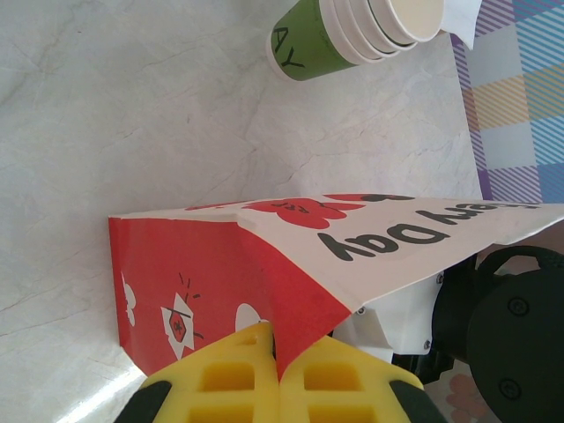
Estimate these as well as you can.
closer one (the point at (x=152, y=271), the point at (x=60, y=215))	The point at (x=152, y=271)
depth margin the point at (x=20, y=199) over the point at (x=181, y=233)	10.2 centimetres
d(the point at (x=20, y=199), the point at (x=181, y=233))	17.6 centimetres
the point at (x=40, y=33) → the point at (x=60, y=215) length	13.3 centimetres
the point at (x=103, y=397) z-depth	27.5 centimetres
